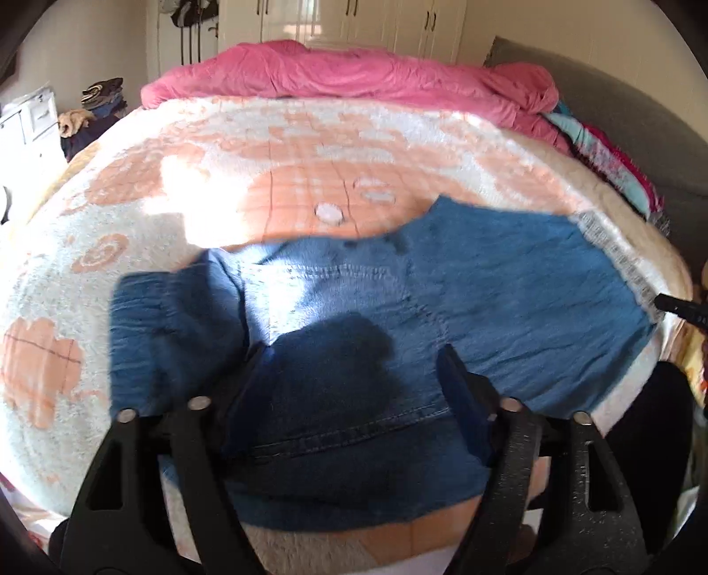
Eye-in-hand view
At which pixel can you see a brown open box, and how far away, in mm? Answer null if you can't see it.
null

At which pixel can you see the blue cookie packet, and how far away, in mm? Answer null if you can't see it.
null

